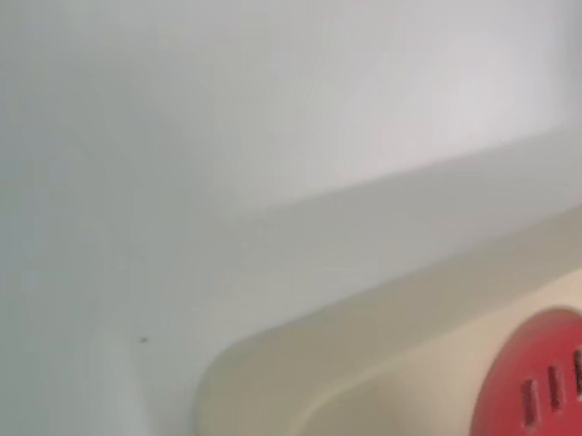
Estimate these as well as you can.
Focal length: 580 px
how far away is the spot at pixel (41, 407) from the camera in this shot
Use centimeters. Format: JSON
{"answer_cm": 8}
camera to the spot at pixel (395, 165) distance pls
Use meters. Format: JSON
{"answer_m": 0.11}
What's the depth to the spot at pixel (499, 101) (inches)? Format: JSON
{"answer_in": 5}
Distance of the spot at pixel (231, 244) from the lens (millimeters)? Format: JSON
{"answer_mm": 94}
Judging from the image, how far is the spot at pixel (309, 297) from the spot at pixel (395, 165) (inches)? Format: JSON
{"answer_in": 1}
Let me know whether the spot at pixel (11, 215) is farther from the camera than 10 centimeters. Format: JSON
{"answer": false}
